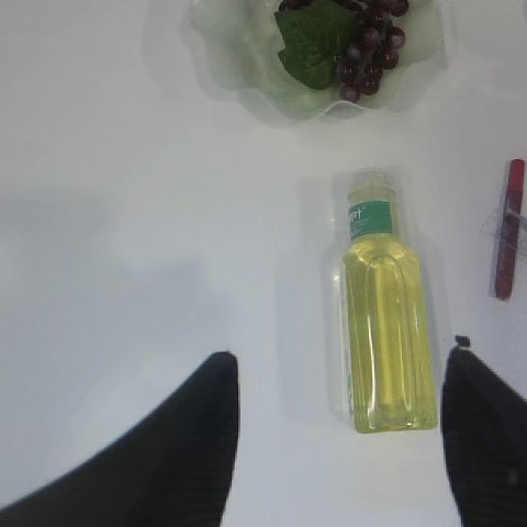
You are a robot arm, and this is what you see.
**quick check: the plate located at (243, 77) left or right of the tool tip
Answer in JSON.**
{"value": "left"}

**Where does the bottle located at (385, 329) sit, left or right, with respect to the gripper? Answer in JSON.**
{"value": "right"}

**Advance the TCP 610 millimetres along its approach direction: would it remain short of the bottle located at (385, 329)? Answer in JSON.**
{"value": false}

